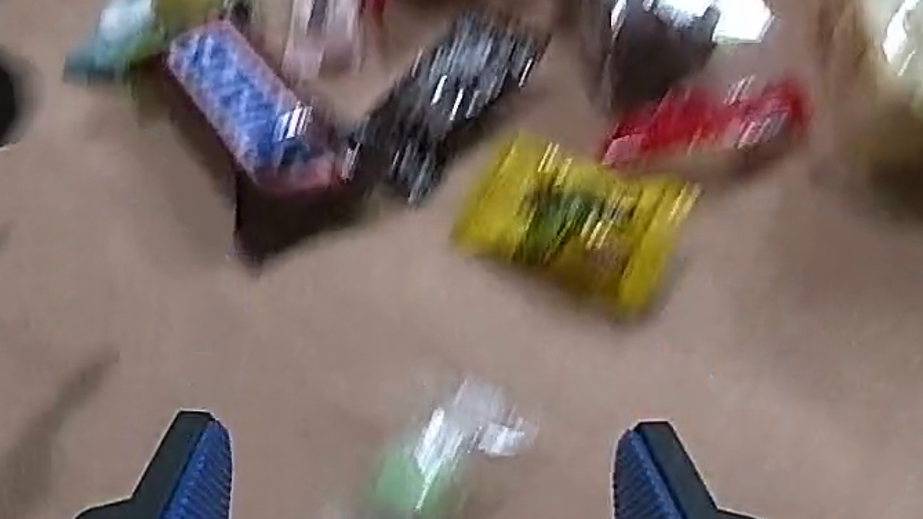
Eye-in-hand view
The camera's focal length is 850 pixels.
How wide does the small packet seen at [542, 210] measure?

2.7 centimeters

